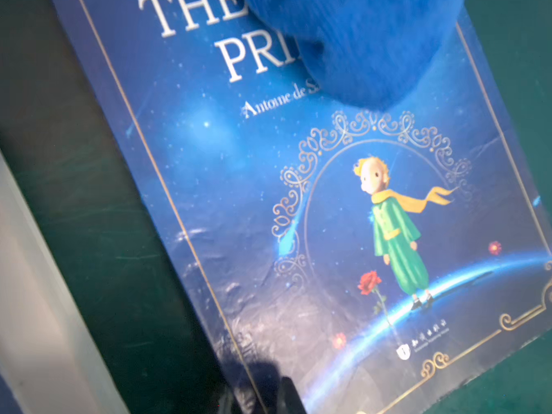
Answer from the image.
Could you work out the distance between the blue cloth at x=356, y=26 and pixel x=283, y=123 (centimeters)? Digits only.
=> 3.6
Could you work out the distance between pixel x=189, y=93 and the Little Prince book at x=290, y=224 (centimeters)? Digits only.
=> 5.6
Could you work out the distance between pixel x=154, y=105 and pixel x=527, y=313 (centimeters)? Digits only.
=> 18.5
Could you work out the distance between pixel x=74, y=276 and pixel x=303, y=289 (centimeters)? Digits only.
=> 7.6
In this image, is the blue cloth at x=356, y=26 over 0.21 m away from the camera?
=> No.
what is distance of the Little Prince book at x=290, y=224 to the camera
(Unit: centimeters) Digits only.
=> 10.3
